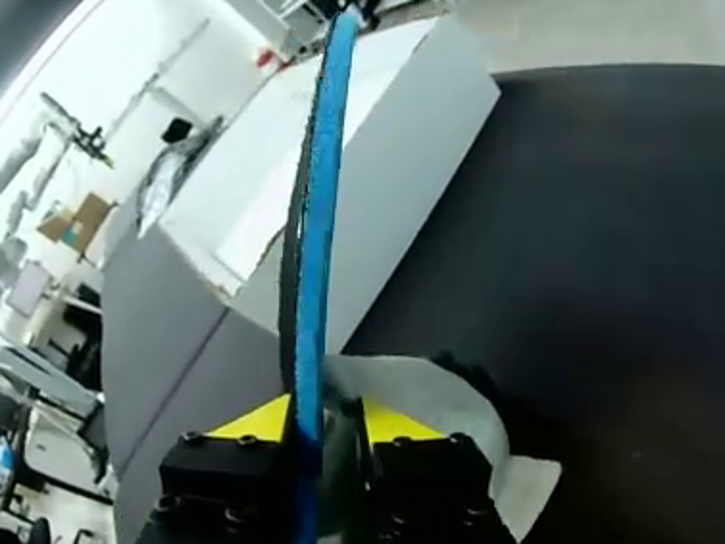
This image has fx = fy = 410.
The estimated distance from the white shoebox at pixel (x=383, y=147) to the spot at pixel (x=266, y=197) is 0.327 m.
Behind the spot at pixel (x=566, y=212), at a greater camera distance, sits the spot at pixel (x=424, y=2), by 2.749 m.
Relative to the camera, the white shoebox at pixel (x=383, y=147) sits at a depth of 0.281 m.
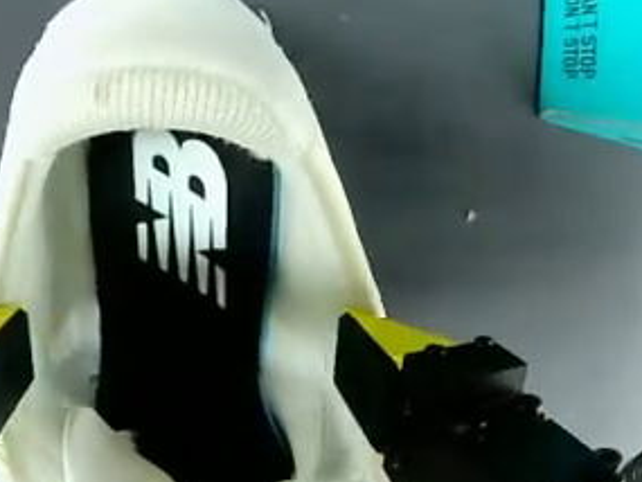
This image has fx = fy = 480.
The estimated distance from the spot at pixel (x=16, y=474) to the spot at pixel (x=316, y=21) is 0.188 m.
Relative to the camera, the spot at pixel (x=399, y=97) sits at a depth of 0.198 m.
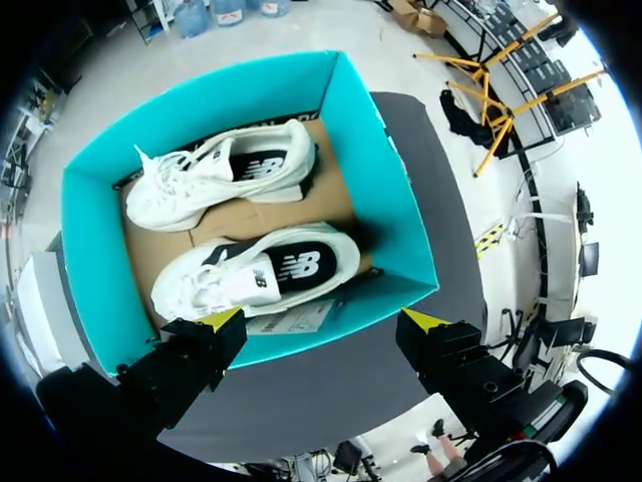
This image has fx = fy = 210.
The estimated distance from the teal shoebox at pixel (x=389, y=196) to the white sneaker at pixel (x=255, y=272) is 0.164 m.
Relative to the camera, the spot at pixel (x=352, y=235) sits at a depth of 0.323 m.
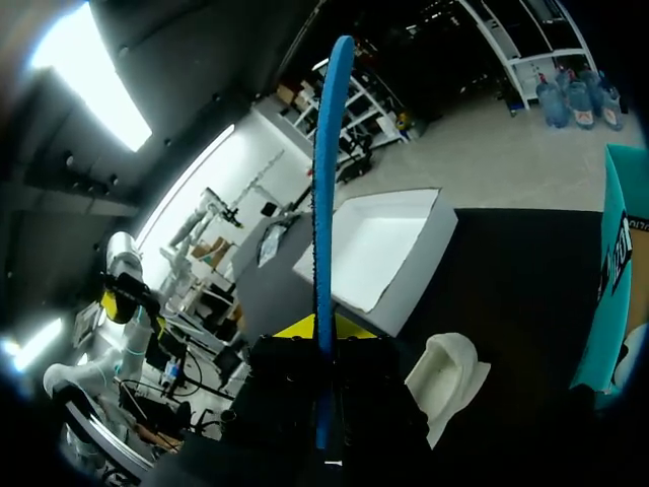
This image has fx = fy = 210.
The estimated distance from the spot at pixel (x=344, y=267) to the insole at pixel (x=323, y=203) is 0.570 m.
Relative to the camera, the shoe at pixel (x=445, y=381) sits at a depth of 0.186 m.
